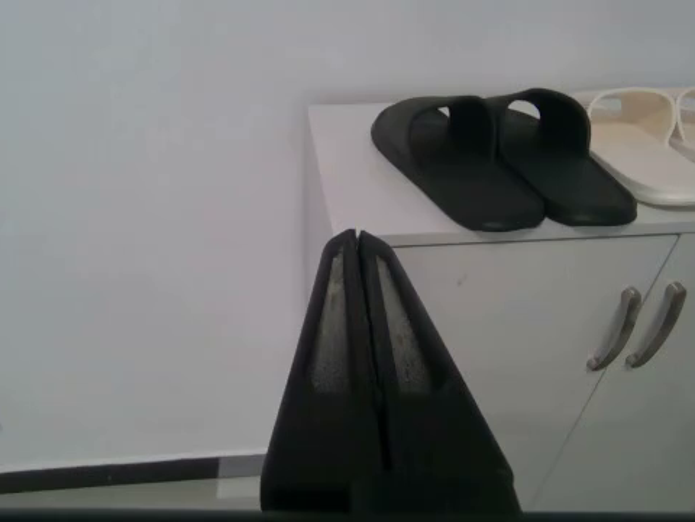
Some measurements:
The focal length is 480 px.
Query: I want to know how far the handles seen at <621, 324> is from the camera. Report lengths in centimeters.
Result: 42.1 cm
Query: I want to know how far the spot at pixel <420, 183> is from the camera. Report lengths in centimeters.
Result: 38.2 cm
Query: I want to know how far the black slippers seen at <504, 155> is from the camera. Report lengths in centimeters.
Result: 41.8 cm
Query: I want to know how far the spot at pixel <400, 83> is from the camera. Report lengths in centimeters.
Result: 58.6 cm
